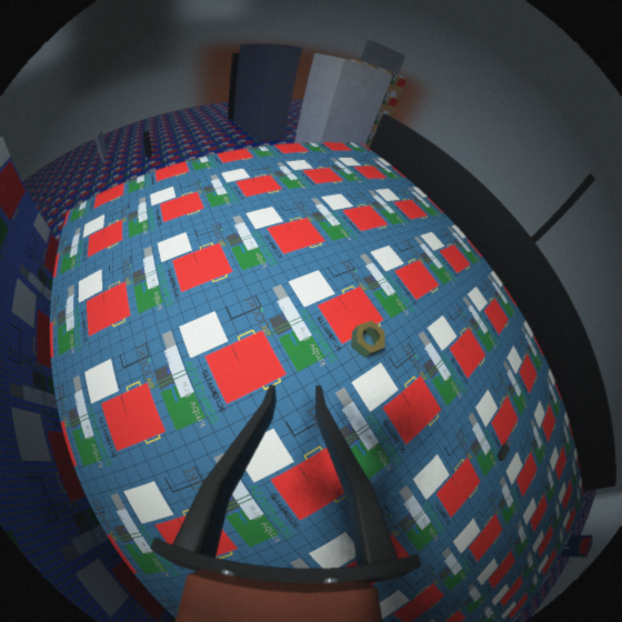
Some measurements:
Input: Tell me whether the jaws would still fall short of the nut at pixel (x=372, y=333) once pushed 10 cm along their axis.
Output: yes
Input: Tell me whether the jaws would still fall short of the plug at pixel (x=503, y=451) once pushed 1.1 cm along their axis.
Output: yes
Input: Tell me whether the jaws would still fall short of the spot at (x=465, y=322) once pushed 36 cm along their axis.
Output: no
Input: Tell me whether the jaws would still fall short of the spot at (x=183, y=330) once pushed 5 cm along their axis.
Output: yes
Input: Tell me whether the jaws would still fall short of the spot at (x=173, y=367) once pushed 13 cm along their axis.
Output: no
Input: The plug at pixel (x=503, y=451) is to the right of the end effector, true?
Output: yes
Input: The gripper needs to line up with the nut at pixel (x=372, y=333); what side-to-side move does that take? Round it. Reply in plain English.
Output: About 9 cm right, I think.
